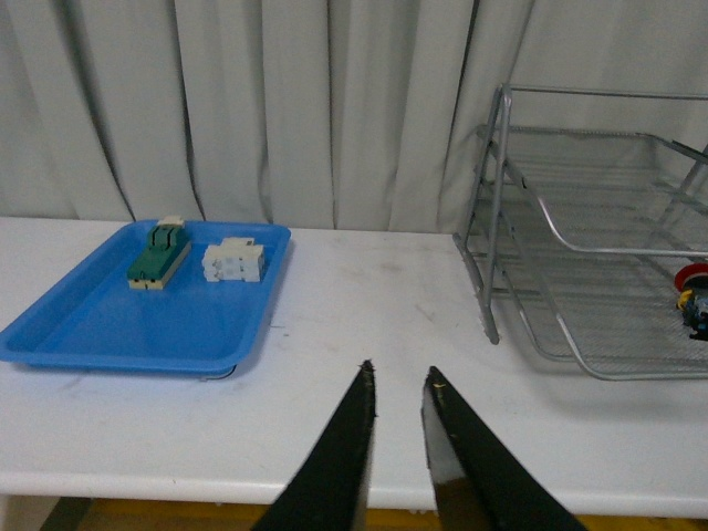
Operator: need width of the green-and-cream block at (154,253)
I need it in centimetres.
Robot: Around 5.1 cm.
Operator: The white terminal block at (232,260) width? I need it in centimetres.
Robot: Around 8.1 cm.
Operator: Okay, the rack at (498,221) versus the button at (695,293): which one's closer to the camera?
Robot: The button.
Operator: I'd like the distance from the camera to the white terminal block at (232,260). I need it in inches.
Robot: Around 23.4 in.
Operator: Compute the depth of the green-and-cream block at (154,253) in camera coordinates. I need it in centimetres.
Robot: Around 60.6 cm.
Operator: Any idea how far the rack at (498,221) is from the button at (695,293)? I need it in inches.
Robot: Around 8.1 in.
